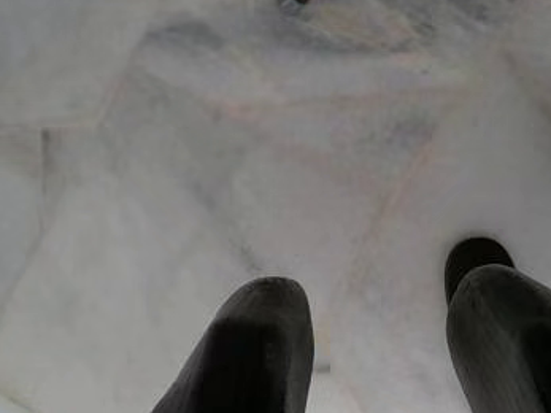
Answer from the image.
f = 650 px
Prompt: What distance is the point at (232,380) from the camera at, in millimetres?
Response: Roughly 66 millimetres.

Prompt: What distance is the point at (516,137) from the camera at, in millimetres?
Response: Roughly 626 millimetres.

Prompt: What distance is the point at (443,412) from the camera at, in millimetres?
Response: Roughly 618 millimetres.

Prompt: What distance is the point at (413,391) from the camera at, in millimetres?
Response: Roughly 626 millimetres.

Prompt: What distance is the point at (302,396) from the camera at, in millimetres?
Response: Roughly 78 millimetres.

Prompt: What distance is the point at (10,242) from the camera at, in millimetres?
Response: Roughly 745 millimetres.

